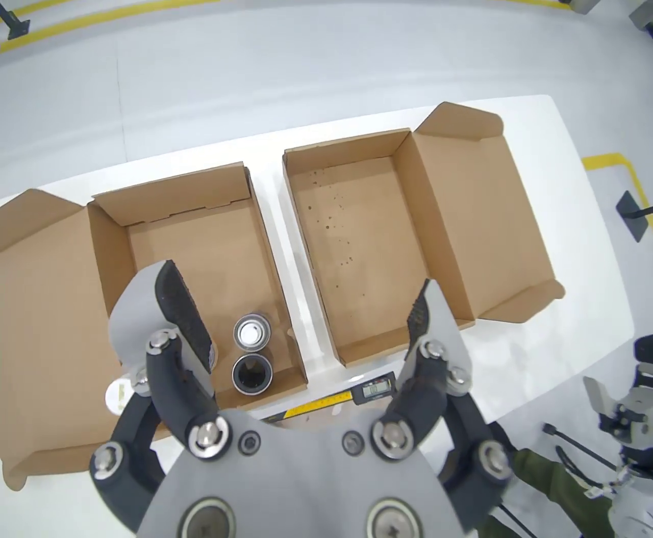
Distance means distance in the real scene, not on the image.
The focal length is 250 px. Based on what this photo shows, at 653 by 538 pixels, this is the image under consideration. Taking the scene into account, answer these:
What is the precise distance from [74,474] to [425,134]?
2.508ft

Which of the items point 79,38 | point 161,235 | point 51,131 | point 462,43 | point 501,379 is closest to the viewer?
point 161,235

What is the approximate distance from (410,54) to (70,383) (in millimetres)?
2107

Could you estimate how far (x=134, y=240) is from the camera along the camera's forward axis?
37.0 centimetres

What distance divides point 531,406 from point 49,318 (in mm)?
1850

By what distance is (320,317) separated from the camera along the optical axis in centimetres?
39.6

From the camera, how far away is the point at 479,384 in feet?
1.36

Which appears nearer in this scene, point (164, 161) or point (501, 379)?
point (164, 161)

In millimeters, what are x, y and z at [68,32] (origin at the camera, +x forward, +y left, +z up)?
(1206, 1425, 1416)

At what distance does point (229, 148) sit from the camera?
0.41 m

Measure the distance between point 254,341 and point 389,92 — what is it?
1653 millimetres

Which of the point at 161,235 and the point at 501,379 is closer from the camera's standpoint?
the point at 161,235

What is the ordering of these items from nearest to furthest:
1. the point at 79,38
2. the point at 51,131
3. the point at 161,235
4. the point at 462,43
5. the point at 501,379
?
the point at 161,235 → the point at 501,379 → the point at 51,131 → the point at 79,38 → the point at 462,43

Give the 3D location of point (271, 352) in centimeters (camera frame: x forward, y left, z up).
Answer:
(37.7, 5.9, -12.5)

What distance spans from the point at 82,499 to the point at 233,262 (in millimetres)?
427

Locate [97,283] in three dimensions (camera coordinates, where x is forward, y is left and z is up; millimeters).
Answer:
(299, 271, -14)

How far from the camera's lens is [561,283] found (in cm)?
46.2

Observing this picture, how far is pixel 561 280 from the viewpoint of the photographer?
463mm

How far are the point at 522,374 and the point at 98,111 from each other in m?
1.94

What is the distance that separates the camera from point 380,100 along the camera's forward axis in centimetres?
135.4

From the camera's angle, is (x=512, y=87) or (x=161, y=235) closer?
(x=161, y=235)

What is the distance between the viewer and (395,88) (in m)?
1.38

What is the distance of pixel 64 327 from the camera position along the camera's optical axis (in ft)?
0.99
